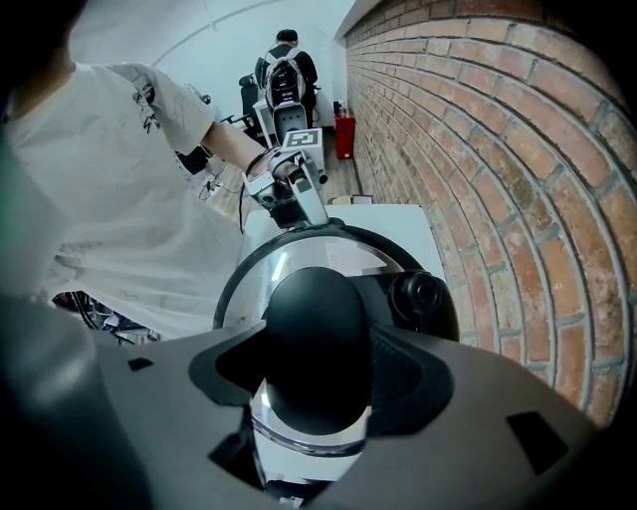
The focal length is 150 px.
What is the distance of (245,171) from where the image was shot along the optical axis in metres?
0.270

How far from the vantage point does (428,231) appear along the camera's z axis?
1.289 ft

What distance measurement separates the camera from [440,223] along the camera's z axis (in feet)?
1.144

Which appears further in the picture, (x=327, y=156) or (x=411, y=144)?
(x=327, y=156)

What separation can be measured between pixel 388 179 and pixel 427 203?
379mm

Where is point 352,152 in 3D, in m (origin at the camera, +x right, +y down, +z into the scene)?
(0.433, -1.190, 1.642)

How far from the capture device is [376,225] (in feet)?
1.390

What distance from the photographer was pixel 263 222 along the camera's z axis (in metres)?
0.488

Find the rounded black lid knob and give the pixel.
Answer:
(317, 344)

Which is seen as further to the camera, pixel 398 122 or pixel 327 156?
pixel 327 156

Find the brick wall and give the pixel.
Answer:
(478, 150)

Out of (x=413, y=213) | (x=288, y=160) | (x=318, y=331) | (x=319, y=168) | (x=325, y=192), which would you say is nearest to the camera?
(x=318, y=331)

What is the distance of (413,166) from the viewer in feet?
1.480

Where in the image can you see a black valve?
(418, 296)

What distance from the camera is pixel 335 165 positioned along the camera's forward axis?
1.732m

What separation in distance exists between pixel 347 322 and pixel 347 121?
1.893 meters

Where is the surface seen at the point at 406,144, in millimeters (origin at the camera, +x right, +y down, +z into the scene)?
(345, -407, 466)

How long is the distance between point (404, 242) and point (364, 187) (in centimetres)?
103.8

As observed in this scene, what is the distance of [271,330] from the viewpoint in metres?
0.094

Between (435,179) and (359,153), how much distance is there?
1217 millimetres
